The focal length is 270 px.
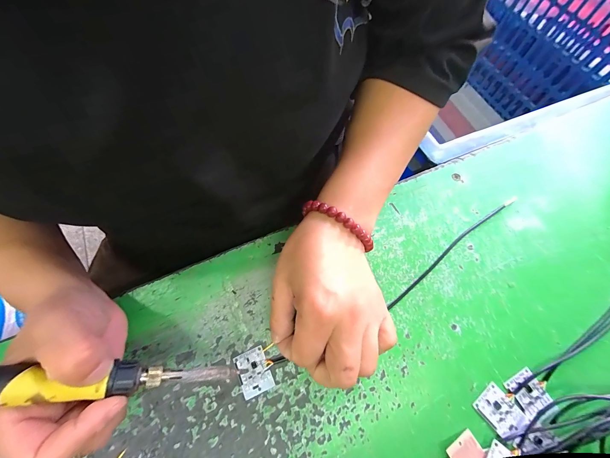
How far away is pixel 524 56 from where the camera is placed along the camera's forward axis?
0.77 m

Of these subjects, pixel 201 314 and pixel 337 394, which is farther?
pixel 201 314

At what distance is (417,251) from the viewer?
0.824ft

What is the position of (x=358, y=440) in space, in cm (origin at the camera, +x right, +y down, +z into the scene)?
(3.9, 15.5, 19.4)

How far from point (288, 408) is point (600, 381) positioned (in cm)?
25.0

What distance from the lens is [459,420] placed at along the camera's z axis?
0.655 ft

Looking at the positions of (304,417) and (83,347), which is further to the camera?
(304,417)

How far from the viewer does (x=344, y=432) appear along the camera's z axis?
0.20 m

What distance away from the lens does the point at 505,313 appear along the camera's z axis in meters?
0.23

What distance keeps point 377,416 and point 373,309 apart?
85mm

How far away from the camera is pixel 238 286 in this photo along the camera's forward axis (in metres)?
0.24

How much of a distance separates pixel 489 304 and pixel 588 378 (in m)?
0.09

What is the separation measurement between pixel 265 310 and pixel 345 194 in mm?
120

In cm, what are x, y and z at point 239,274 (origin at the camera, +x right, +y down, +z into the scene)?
(-6.0, 4.1, 24.2)

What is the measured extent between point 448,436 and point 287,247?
0.602ft

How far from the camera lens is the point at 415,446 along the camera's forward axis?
0.634ft

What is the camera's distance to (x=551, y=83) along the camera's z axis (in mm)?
734

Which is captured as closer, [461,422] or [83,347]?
[83,347]

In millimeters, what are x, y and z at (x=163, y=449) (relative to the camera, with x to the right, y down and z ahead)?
(-103, 161, 194)

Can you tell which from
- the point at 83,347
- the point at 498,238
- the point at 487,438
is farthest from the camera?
the point at 498,238

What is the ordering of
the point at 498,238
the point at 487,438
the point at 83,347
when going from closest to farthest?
the point at 83,347, the point at 487,438, the point at 498,238

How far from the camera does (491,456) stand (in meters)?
0.19

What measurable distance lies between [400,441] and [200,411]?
151mm
